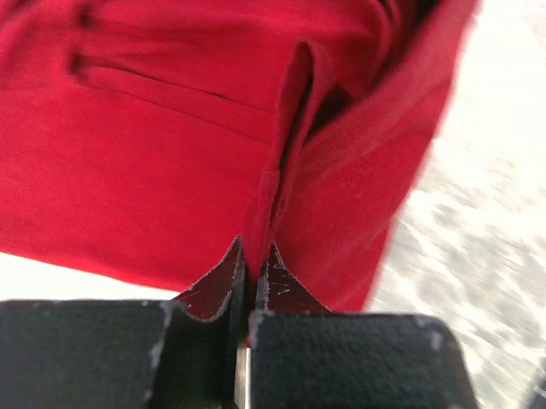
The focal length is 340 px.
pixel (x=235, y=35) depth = 19.9 cm.
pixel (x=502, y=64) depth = 21.5 cm.
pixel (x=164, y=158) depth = 20.7 cm.
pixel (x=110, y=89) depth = 20.5 cm.
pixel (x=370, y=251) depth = 20.0 cm.
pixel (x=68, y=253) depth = 21.1 cm.
